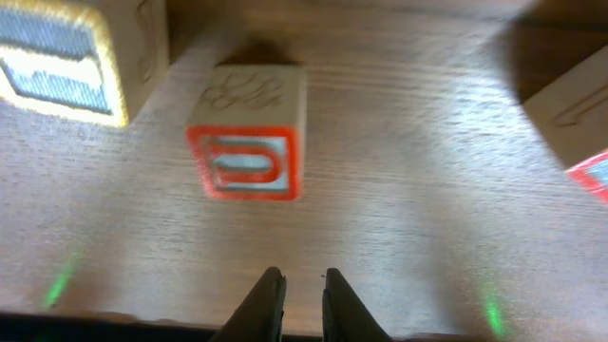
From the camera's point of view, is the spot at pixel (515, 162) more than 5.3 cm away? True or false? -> True
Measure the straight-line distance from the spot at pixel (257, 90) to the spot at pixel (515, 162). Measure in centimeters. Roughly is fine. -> 11
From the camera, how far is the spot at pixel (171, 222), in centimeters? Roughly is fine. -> 17
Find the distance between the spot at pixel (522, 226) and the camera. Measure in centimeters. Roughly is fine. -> 15
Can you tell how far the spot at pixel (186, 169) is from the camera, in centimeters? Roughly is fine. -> 14
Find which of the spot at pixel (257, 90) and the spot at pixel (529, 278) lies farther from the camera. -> spot at pixel (529, 278)
